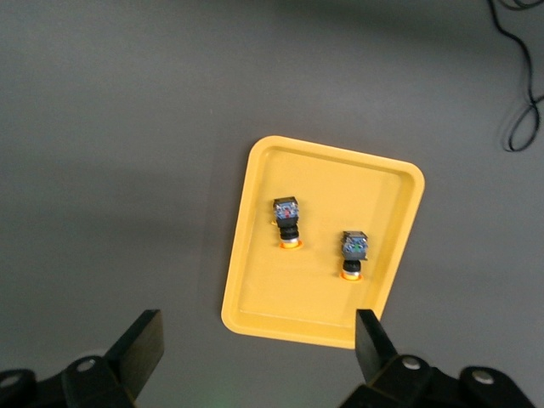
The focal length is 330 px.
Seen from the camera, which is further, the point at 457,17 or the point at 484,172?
the point at 484,172

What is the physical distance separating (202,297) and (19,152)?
0.357 metres

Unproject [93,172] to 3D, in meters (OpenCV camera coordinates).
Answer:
(-0.274, -0.050, 0.496)

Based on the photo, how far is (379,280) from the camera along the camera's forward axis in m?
0.548

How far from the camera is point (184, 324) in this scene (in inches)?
22.74

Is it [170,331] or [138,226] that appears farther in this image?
[170,331]

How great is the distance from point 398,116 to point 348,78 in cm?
9.3

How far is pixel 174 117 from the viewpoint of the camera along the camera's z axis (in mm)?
478

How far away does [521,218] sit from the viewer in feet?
1.778

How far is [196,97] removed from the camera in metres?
0.471

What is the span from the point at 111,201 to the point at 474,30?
0.588 m

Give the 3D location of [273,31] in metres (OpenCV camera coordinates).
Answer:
(-0.002, -0.240, 0.450)

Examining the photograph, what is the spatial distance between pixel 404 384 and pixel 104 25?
0.529 m

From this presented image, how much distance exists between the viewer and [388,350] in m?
0.115

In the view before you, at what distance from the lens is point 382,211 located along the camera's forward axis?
0.529 m

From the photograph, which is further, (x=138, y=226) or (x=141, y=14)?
(x=138, y=226)

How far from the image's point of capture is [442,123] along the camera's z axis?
0.493 meters

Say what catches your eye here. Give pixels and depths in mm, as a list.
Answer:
- yellow tray (387, 247): 537 mm
